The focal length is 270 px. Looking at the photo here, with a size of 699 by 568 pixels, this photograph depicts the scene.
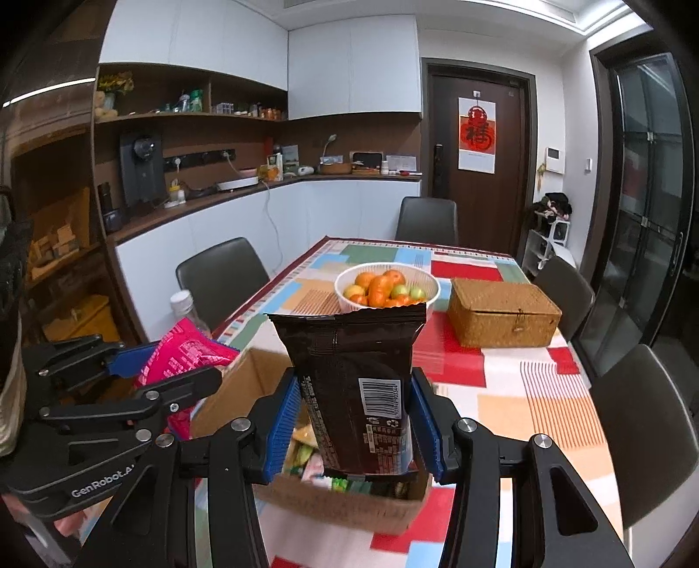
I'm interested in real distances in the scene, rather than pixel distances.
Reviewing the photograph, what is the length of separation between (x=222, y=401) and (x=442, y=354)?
0.417 meters

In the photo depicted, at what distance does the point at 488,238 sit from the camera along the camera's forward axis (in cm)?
220.2

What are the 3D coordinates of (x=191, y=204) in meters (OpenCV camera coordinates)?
(-0.765, -0.454, 1.046)

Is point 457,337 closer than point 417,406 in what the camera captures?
No

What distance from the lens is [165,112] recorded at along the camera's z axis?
807 mm

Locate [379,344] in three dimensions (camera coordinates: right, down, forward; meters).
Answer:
(0.010, 0.017, 0.103)

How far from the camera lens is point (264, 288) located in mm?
787

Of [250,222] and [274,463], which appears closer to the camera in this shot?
[274,463]

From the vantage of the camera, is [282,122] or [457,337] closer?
[457,337]

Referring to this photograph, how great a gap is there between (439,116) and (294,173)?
1319mm

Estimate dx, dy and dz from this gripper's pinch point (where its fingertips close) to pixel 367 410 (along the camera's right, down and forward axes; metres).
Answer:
(0.005, 0.012, -0.016)

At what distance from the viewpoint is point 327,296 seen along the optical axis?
740mm

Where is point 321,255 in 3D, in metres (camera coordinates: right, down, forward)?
(-0.124, -0.176, 1.031)

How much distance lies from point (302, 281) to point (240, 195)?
802 millimetres

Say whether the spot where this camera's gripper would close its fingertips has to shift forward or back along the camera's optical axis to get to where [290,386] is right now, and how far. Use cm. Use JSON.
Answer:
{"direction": "back", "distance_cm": 2.8}

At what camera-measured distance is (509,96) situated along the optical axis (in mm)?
1500

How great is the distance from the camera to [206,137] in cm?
132.7

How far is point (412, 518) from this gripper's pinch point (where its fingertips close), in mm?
163

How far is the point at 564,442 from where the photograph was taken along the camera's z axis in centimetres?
29.4

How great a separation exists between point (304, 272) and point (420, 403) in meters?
0.828

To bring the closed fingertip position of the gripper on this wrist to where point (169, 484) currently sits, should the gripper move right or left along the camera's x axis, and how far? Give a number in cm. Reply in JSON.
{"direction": "left", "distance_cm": 5.1}

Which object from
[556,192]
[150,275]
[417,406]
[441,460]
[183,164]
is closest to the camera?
[441,460]

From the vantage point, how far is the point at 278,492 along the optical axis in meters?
0.206

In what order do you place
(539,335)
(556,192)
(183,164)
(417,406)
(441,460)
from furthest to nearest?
(556,192)
(183,164)
(539,335)
(417,406)
(441,460)

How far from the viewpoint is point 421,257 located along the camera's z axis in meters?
1.003

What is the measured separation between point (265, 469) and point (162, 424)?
0.054m

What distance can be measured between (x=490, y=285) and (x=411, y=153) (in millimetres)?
1721
